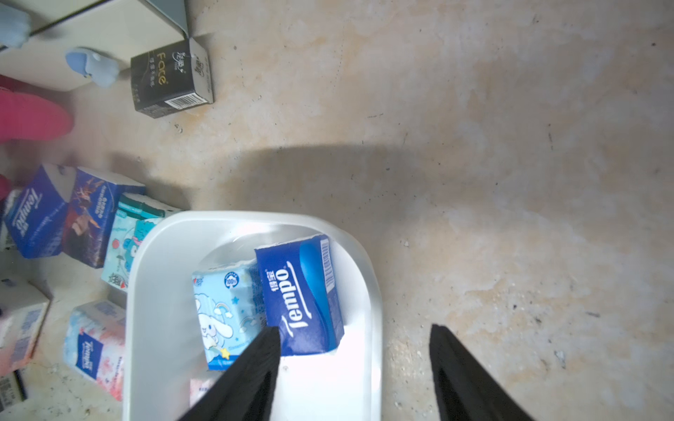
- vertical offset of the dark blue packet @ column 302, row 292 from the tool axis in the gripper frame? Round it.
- down 3 centimeters
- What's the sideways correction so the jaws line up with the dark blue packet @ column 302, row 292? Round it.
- left 3 centimeters
